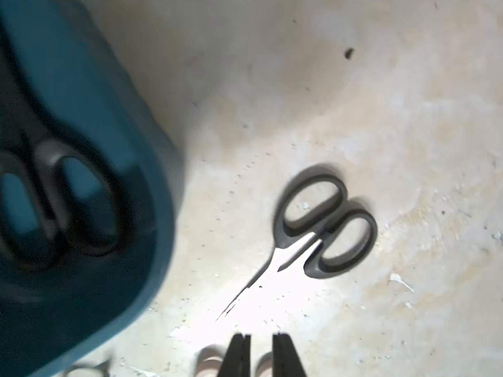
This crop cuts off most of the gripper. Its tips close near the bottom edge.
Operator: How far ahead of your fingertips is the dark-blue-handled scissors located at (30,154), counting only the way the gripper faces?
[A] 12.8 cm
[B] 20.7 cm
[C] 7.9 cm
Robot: [C] 7.9 cm
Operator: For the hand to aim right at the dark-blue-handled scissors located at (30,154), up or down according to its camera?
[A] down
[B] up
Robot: [B] up
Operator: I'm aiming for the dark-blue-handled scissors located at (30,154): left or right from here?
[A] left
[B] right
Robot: [A] left
